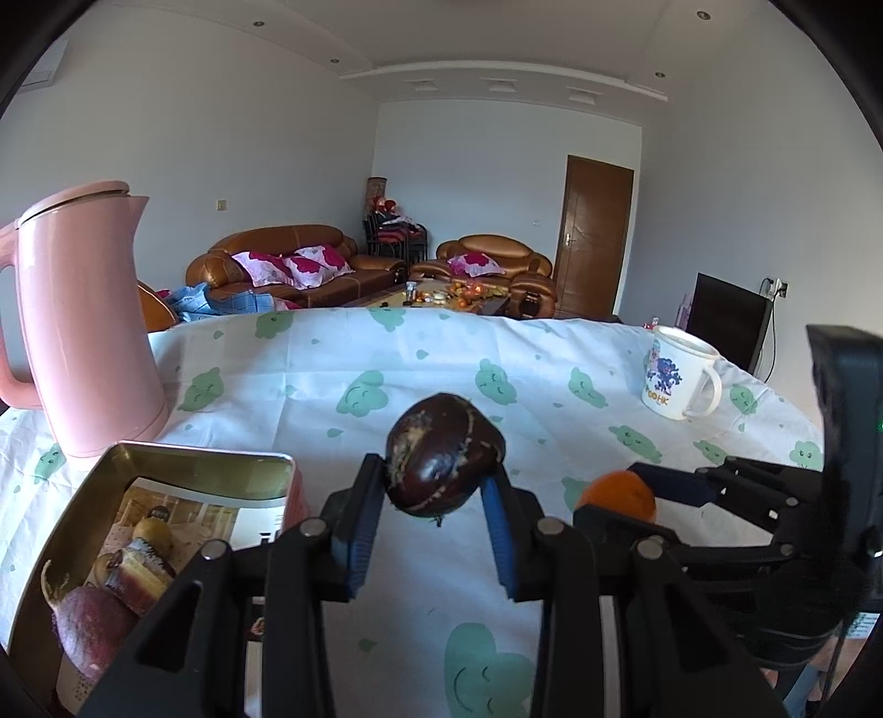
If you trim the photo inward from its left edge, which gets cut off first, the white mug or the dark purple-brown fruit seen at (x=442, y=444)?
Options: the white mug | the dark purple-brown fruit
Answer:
the dark purple-brown fruit
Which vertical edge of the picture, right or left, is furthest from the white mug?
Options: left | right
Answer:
left
